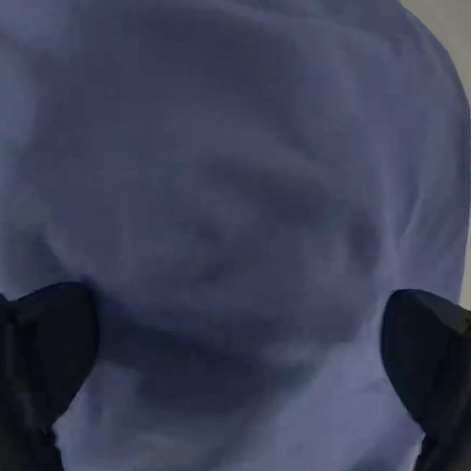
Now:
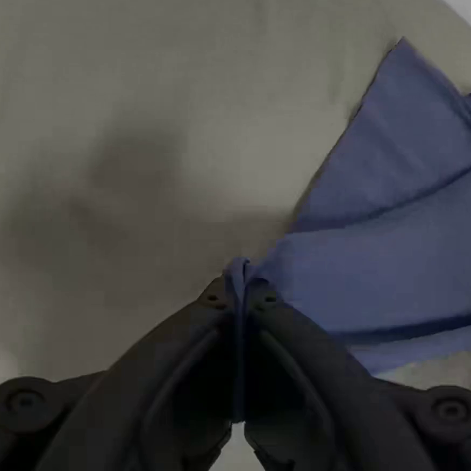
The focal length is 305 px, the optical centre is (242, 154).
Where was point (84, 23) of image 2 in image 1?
[404, 267]
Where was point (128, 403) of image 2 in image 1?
on the gripper
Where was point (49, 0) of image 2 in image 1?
[335, 226]
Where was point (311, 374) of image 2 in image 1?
on the gripper
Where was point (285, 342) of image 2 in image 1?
on the gripper
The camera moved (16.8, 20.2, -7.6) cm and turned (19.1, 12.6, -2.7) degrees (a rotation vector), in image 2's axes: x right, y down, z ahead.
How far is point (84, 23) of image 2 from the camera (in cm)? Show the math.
Match in image 1: (404, 267)
Lens distortion: too large to triangulate
Depth by eye ~ 19.6 cm
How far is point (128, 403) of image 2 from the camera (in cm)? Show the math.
Match in image 1: it moves with the camera, so can't triangulate
Depth by eye ~ 4.5 cm
